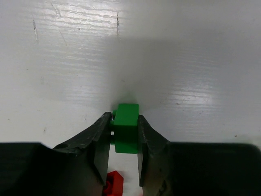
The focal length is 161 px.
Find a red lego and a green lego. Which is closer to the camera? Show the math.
Red lego: at (113, 184), depth ≈ 19.1 cm
Green lego: at (126, 126), depth ≈ 12.5 cm
Compare the depths: 12.5 < 19.1
Answer: green lego
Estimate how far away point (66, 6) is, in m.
0.11
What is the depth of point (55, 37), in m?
0.12
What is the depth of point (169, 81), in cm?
14.0
